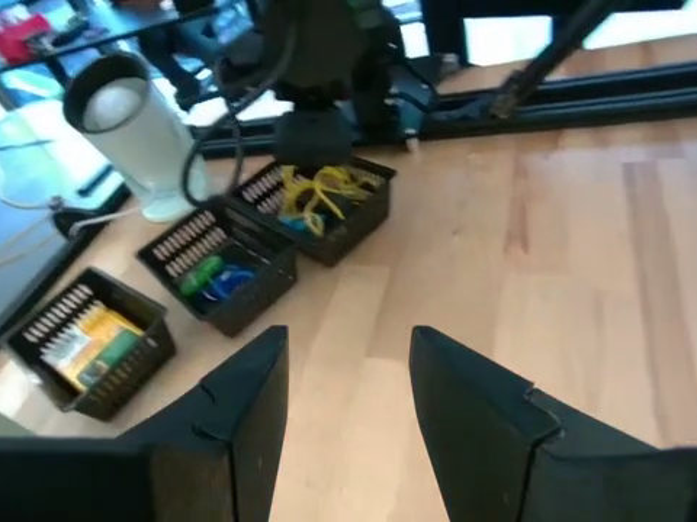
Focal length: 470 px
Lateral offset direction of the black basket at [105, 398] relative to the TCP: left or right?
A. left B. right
A

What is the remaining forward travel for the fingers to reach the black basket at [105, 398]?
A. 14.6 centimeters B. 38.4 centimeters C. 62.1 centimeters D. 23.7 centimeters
D

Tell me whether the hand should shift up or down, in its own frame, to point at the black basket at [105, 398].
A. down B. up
A

